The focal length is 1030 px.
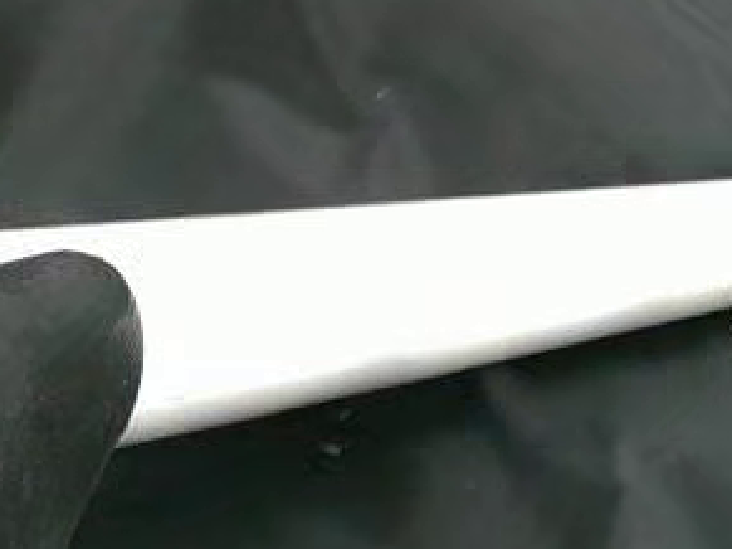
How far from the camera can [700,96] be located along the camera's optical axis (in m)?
0.253

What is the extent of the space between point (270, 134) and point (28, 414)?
11.7cm

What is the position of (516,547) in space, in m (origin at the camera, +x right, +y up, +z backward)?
(0.023, -0.042, -0.159)

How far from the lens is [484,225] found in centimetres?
15.7

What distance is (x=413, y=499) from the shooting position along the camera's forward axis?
157 mm

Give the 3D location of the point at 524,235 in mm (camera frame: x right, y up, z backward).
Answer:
(25, 6, -159)

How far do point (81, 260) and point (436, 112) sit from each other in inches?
4.92

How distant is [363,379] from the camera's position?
0.453ft

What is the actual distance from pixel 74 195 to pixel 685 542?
0.114 meters

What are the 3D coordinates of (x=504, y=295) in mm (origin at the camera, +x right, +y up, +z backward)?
(21, -3, -153)

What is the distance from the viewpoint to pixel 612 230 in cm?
16.7

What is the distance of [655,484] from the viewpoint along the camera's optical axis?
6.91 inches

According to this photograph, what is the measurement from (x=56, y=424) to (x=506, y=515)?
0.328 ft

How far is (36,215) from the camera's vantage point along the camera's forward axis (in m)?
0.154

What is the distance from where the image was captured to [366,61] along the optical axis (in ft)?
0.673

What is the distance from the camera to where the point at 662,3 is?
27.6cm

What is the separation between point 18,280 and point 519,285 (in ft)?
0.289
